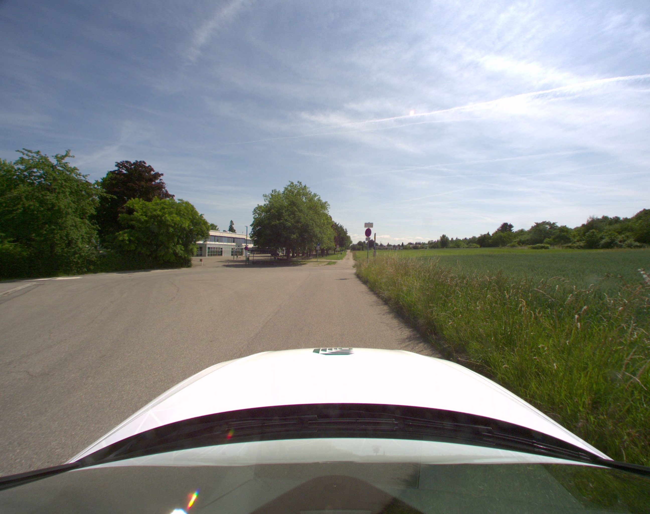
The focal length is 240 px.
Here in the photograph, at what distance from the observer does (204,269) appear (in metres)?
31.7

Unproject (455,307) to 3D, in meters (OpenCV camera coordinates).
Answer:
(2.06, 0.84, 3.97)

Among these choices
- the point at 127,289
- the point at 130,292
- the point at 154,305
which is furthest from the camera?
the point at 127,289

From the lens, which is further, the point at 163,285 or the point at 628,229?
the point at 628,229

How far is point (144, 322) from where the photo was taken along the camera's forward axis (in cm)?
584

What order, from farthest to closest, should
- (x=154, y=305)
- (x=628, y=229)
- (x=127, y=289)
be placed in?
(x=628, y=229)
(x=127, y=289)
(x=154, y=305)

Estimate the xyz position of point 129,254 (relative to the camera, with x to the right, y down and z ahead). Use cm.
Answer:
(-2294, -12, 2792)

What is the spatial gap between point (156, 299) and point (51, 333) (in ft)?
12.7

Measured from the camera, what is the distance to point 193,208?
35.0 m

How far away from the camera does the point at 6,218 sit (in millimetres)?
20797

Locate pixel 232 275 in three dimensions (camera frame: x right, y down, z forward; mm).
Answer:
(-8457, 1692, 21239)

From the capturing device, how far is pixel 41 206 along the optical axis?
2208cm

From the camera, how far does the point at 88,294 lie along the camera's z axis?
35.8 ft

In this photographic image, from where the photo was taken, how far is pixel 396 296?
6627 millimetres

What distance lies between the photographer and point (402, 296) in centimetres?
614

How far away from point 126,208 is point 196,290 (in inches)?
1097

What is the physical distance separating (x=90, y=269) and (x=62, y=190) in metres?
7.74

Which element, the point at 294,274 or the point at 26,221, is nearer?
the point at 294,274

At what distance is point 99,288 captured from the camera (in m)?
13.0

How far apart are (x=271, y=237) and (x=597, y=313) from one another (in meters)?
35.9

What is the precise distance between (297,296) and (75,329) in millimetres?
5785

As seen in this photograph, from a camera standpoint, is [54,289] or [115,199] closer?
[54,289]

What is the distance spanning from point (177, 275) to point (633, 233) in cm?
8617
